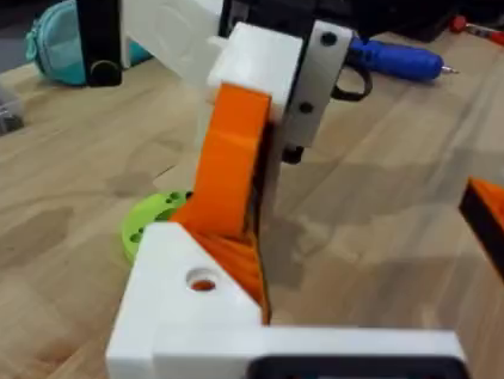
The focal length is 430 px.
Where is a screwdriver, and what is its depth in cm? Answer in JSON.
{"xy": [407, 62], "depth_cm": 63.7}
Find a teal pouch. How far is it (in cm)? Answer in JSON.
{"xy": [54, 50], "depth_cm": 54.0}
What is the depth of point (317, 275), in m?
0.360
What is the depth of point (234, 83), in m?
0.163
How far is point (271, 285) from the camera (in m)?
0.349
